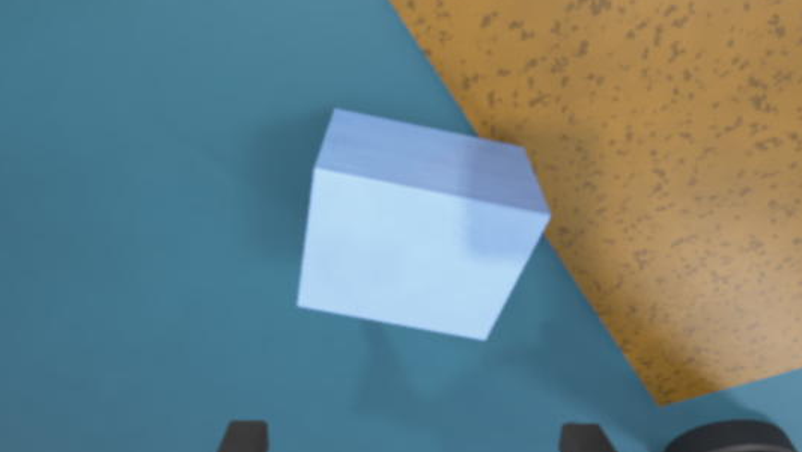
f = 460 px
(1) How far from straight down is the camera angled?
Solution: 37 degrees
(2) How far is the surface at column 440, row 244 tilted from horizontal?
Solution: 0 degrees
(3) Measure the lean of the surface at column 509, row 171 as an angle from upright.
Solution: 0 degrees
